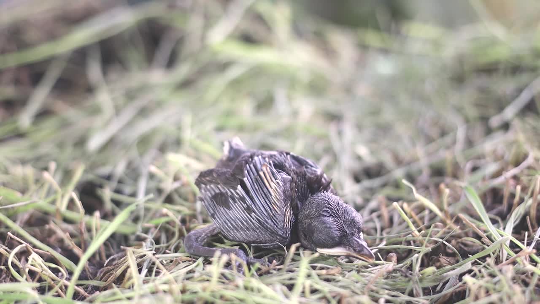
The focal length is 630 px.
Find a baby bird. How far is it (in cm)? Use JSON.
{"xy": [275, 205], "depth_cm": 17.9}
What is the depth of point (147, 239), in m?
0.204
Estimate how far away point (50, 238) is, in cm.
21.1
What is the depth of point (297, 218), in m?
0.184
